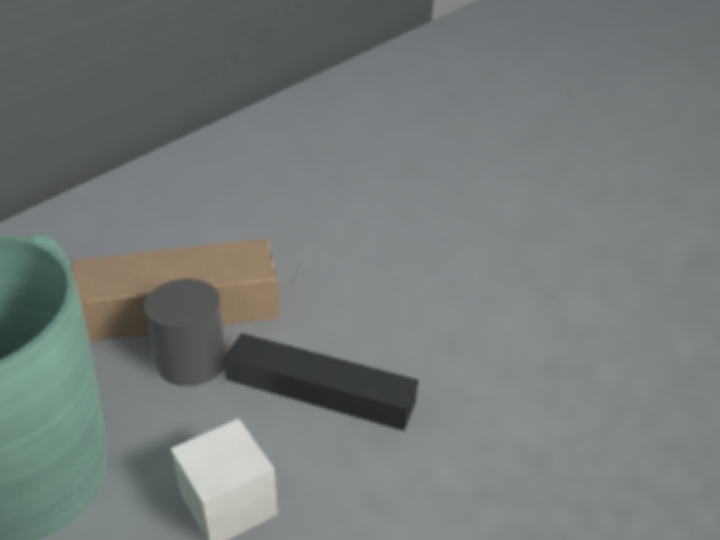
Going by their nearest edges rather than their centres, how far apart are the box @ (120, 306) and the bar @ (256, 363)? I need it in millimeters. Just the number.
24
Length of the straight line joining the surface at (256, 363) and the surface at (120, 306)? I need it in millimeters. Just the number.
78
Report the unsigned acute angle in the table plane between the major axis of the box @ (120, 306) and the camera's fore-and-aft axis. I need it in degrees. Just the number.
76
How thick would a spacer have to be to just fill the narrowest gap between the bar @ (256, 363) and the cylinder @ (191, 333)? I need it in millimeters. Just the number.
4
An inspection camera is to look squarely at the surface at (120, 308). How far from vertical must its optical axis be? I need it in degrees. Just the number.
88
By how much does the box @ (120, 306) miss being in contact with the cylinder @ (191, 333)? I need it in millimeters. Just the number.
6
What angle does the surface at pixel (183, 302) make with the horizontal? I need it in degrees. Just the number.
0
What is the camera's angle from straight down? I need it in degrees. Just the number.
53
